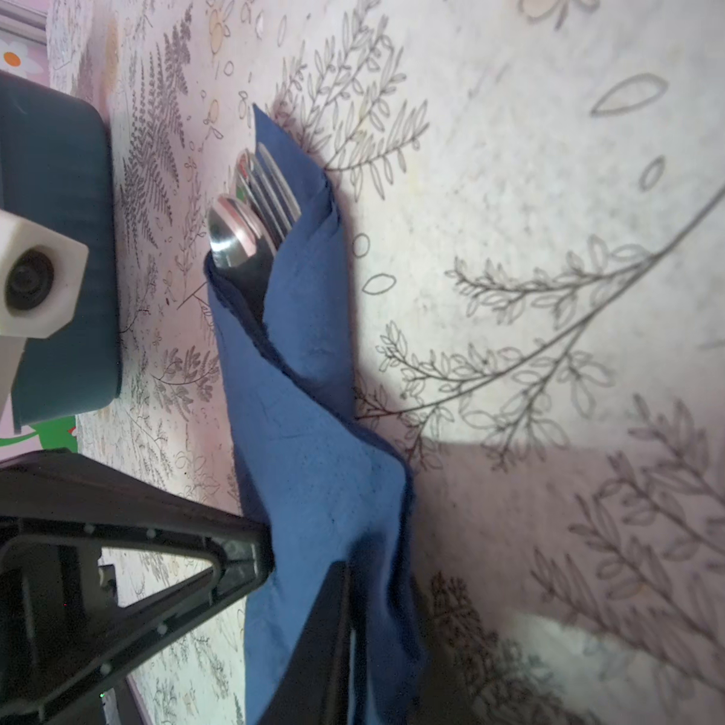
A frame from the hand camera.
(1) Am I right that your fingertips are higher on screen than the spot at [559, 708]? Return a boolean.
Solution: True
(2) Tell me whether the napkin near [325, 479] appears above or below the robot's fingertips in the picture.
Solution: Above
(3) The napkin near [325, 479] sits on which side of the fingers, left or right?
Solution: left
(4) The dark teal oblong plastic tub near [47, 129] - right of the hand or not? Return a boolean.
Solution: False
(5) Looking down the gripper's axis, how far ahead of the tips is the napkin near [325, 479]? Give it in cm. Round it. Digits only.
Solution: 2
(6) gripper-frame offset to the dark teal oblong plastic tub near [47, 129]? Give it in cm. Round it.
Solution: left: 21, up: 9, forward: 25
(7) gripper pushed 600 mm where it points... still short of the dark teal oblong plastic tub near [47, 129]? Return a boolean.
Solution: False
